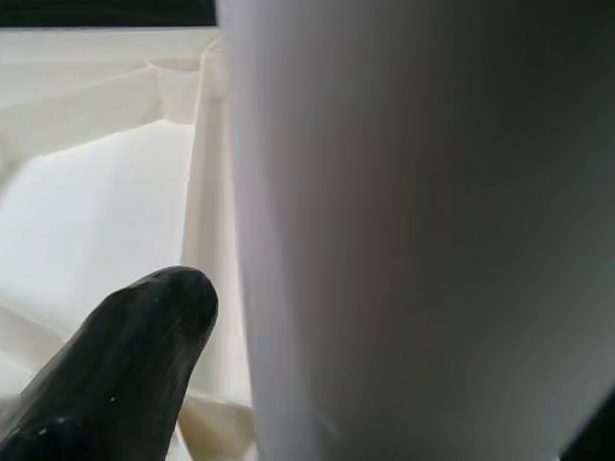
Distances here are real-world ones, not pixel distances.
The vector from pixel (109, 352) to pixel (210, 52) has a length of 23.1 cm.
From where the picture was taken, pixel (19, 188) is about 23.4 cm away.
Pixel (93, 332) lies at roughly 6.5 cm from the camera.
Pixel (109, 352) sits 6.4 cm from the camera.
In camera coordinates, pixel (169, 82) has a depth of 26.8 cm.
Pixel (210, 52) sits 26.4 cm from the camera.
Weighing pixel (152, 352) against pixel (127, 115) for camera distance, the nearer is pixel (152, 352).
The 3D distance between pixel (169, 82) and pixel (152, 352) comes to 23.0 cm.
